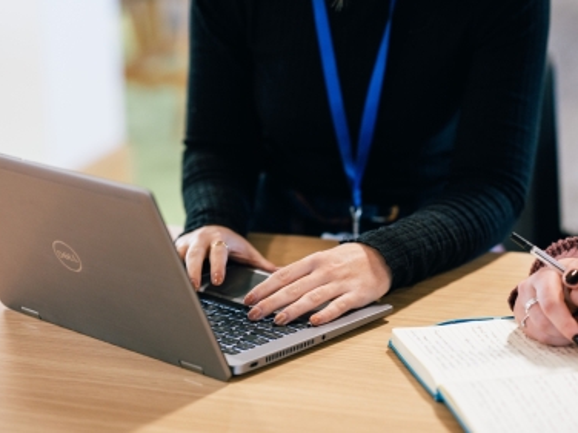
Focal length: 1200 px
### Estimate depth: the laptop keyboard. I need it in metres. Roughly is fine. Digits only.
1.2

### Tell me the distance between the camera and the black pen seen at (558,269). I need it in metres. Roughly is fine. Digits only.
1.2

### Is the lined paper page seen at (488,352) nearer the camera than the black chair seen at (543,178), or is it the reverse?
lined paper page

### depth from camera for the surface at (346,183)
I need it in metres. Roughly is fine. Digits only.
1.7

